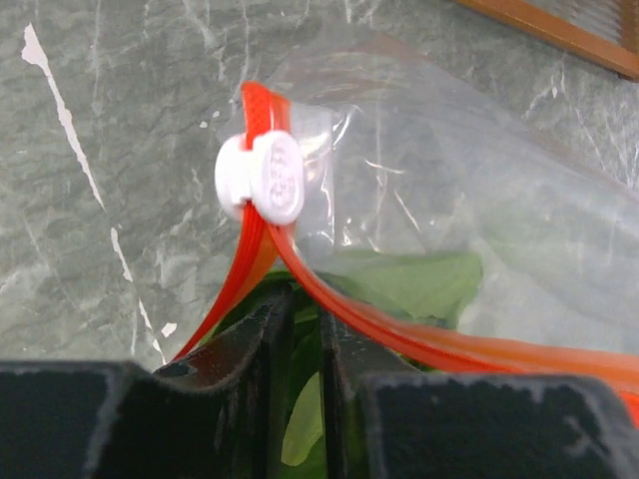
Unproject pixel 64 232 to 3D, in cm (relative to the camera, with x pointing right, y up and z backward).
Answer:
(-13.3, 0.4, -22.4)

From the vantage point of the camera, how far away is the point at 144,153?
0.801 ft

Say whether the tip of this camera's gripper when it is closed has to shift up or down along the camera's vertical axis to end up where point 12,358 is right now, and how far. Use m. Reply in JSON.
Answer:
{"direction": "down", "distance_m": 0.041}

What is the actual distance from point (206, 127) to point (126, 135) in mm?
45

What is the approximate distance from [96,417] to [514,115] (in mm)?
419

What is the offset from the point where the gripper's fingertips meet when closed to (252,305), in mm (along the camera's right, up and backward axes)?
(-14, 0, 29)

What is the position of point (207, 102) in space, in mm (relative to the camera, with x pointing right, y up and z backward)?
(-68, 83, -262)

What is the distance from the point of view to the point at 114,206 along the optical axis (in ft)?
0.77

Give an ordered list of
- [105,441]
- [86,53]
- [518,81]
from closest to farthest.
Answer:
1. [105,441]
2. [86,53]
3. [518,81]

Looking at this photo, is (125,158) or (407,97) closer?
(125,158)

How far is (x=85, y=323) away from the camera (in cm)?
22.5

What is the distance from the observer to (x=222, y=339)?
0.310 ft

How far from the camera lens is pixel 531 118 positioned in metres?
0.39

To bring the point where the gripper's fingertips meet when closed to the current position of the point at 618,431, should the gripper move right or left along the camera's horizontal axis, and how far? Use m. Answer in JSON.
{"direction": "right", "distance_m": 0.028}

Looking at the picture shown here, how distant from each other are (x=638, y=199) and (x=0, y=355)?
0.56 m

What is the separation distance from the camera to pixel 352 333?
3.85 inches

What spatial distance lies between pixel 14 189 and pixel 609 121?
0.52 m

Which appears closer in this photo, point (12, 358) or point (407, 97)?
point (12, 358)

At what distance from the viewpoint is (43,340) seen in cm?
21.6

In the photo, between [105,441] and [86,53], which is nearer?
[105,441]

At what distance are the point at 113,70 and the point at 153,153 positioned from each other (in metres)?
0.05

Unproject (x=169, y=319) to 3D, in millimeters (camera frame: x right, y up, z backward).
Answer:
(-85, -45, -243)

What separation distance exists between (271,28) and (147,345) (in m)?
0.21

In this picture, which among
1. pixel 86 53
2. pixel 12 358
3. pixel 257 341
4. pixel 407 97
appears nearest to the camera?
pixel 257 341

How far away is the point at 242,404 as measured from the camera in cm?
6.7

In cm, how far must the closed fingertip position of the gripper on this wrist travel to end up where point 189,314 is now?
12.3

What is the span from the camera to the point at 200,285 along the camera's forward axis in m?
0.25
